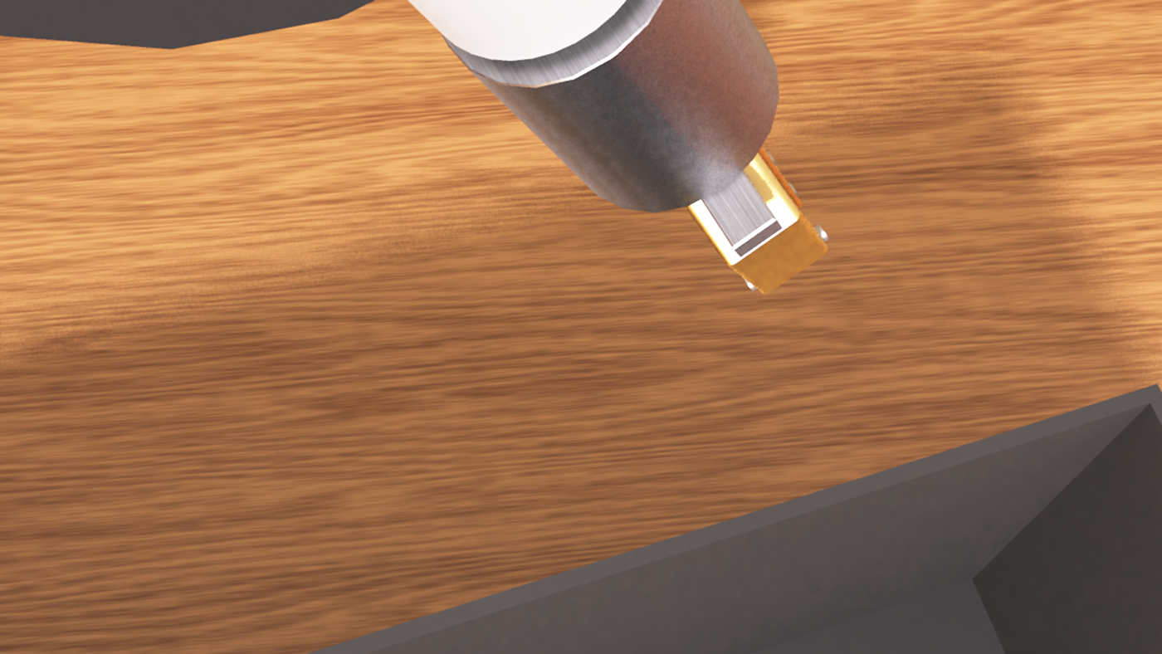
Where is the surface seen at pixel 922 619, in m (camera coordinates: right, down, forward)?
(0.117, 0.100, 0.542)

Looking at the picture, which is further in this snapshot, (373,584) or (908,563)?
(373,584)

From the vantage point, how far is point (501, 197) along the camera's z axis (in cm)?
60.6

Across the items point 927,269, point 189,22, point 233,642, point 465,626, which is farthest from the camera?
point 927,269

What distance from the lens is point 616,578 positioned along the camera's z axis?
1.239 feet

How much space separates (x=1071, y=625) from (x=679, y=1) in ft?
0.896

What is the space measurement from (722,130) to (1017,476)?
0.153m

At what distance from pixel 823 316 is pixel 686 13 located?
1.008 ft

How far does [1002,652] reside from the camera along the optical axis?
539 millimetres

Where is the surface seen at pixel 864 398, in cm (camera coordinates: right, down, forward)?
(10.3, 2.6, 57.8)

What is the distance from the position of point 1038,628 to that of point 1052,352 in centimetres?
12.4

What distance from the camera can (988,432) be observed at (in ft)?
1.886

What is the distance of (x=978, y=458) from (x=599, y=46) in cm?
16.0

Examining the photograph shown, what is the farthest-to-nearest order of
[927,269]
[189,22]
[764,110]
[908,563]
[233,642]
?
1. [927,269]
2. [233,642]
3. [908,563]
4. [764,110]
5. [189,22]

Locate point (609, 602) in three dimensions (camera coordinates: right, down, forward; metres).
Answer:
(0.007, 0.069, 0.398)

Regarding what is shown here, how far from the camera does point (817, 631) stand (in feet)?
1.769

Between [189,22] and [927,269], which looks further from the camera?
[927,269]

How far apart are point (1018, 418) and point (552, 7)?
0.353 meters

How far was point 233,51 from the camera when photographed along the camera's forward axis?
0.628 metres

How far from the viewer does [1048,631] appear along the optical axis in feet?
1.633

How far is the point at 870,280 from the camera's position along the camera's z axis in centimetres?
59.8

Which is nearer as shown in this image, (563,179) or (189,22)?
(189,22)

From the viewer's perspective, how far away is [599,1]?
0.930 feet
